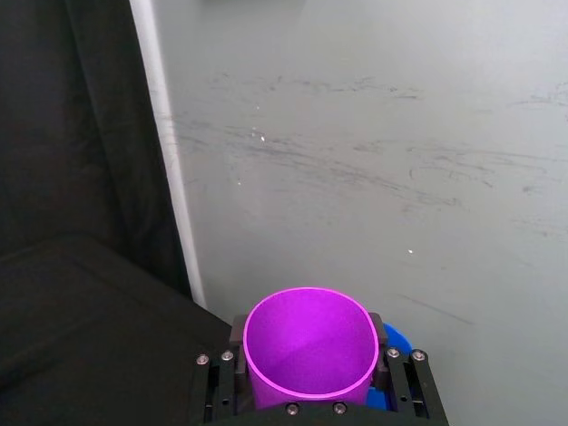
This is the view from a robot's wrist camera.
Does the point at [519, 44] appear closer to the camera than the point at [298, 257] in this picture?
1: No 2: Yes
2: Yes
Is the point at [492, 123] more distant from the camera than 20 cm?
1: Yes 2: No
1: Yes
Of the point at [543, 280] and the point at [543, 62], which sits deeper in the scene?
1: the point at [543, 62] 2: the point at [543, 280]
2: the point at [543, 280]
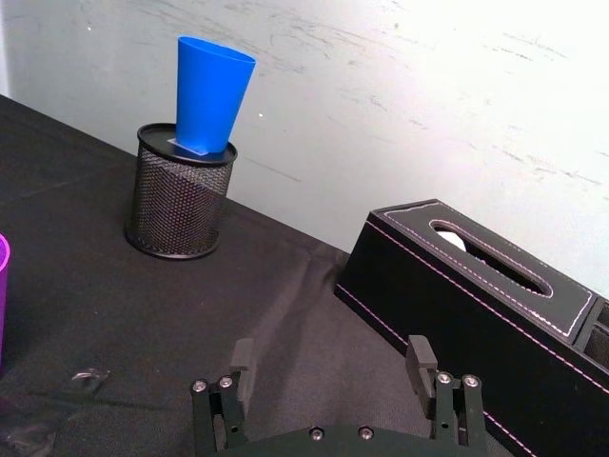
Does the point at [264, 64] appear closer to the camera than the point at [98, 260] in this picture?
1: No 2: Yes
1: No
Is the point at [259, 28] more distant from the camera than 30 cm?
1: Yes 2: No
1: Yes
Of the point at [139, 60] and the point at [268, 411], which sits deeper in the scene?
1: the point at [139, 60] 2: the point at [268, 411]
1: the point at [139, 60]
